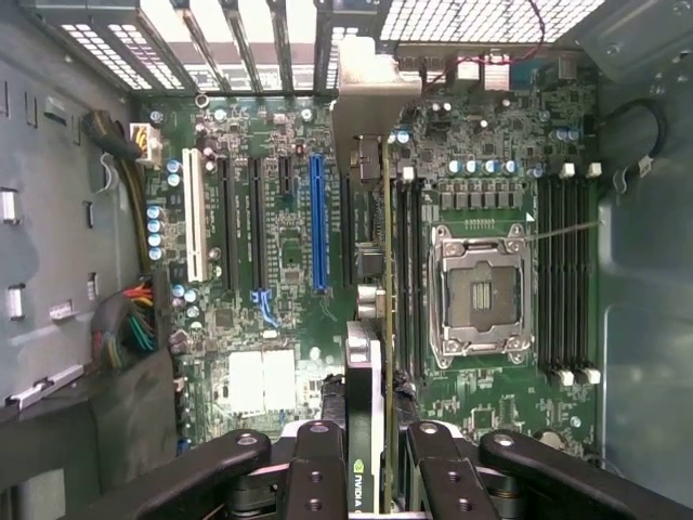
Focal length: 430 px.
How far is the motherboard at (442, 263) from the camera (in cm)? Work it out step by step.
True size ≈ 30.3 cm
Endpoints: (168, 274), (593, 258)
Size in pixels = √((593 − 168)² + (274 − 258)²) = 425 px
Depth = focal length × true size ÷ size in pixels = 430 × 30.3 ÷ 425 = 30.7 cm
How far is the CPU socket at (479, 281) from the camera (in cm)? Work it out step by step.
True size ≈ 8.3 cm
Endpoints: (479, 239), (480, 354)
Size in pixels = √((480 − 479)² + (354 − 239)²) = 115 px
Depth = focal length × true size ÷ size in pixels = 430 × 8.3 ÷ 115 = 31.0 cm
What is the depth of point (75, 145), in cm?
21.7
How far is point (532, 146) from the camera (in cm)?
30.6
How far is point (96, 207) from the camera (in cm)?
23.7
